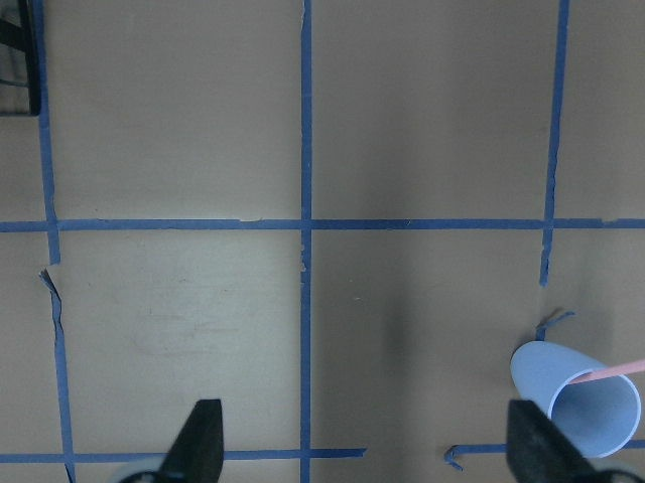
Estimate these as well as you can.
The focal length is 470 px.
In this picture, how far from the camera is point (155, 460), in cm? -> 48.0 centimeters
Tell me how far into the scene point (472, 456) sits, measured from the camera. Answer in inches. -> 19.5 inches
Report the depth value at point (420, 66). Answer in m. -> 0.440 meters
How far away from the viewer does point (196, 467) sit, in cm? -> 11.7 centimeters
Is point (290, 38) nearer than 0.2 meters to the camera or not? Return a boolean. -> false
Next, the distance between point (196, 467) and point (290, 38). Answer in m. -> 0.399 meters
